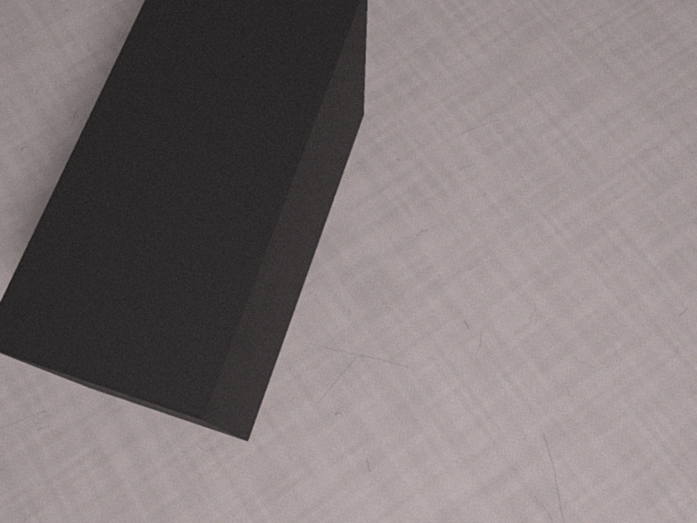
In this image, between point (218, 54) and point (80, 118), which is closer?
point (218, 54)

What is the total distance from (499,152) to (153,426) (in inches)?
5.71

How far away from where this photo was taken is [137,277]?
16.3 cm

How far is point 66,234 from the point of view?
16.6cm

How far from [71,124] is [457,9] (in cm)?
14.5

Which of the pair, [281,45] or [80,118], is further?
[80,118]

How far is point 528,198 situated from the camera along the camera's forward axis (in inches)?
9.71

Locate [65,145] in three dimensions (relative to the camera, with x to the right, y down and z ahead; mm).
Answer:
(-98, -40, 253)

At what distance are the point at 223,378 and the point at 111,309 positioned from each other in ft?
0.095

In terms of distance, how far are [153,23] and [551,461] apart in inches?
6.59

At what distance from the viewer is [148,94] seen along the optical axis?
0.580 feet

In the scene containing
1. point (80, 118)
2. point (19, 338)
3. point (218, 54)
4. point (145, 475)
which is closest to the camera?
point (19, 338)

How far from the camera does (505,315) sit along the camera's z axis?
0.234m

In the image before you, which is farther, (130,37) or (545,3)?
(545,3)

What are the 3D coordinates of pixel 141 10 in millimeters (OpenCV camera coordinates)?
(-52, -63, 184)

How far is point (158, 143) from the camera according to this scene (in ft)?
0.567

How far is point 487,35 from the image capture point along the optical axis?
26.6 cm

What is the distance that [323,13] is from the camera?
0.183 meters

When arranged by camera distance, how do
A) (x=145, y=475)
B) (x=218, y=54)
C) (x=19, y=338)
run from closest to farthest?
1. (x=19, y=338)
2. (x=218, y=54)
3. (x=145, y=475)

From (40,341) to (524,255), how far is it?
5.93 inches

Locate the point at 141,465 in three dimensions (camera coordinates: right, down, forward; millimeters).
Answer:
(-63, 62, 221)

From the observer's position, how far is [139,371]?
0.514 feet

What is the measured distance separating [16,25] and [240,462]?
0.584ft
